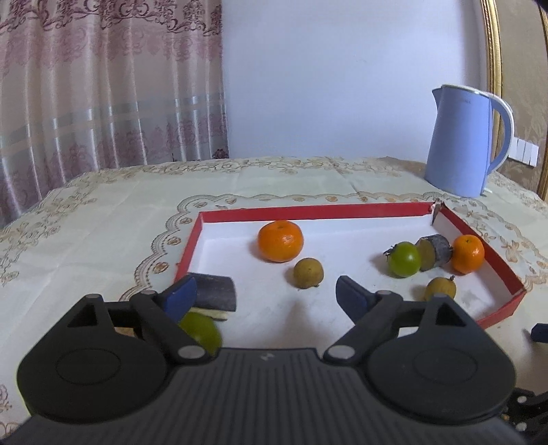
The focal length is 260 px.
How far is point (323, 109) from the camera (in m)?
1.065
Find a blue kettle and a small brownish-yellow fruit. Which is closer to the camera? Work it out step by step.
Blue kettle: pixel (459, 164), depth ≈ 41.2 cm
Small brownish-yellow fruit: pixel (307, 271), depth ≈ 21.2 cm
Comparison: 21.2 < 41.2
Closer: small brownish-yellow fruit
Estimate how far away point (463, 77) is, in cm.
72.0
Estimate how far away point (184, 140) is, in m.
1.121
